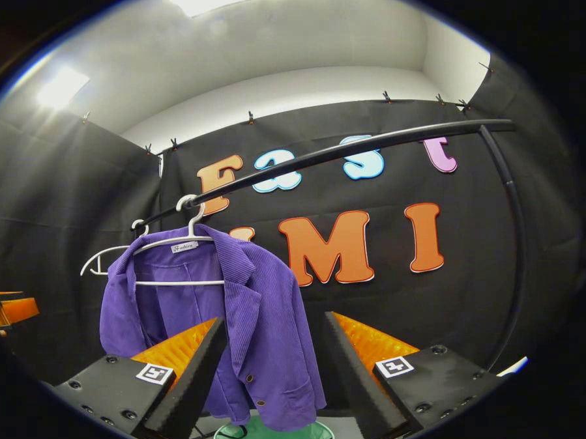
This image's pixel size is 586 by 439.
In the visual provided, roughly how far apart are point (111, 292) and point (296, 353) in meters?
0.408

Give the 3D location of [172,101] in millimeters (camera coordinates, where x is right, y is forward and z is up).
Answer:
(-1330, 1758, 1592)

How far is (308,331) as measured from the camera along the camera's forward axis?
39.3 cm

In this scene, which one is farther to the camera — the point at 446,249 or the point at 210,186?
the point at 210,186

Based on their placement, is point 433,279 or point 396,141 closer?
point 396,141

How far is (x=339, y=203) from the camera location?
2.888 feet

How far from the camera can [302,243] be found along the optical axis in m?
0.866

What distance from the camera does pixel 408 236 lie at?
0.783m

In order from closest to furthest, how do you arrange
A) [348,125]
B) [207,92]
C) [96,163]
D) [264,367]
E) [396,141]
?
[396,141] < [264,367] < [96,163] < [348,125] < [207,92]

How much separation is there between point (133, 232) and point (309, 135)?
1.096m

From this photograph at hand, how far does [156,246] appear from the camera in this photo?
0.340 metres

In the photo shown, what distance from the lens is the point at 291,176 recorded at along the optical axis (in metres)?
0.971

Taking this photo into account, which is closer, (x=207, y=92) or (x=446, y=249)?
(x=446, y=249)

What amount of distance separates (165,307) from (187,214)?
821 mm

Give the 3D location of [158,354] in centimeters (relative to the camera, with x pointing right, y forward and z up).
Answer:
(-7.3, 7.5, -8.6)

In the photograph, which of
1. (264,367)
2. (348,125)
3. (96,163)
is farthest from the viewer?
(348,125)

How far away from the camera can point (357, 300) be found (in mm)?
779

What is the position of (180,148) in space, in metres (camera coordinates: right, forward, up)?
(-0.726, 1.163, 0.545)

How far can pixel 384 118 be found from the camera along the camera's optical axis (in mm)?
983

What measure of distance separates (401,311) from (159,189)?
151.4cm

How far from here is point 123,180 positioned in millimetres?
840

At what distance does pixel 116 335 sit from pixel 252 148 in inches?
43.22

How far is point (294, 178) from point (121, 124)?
8.487 ft
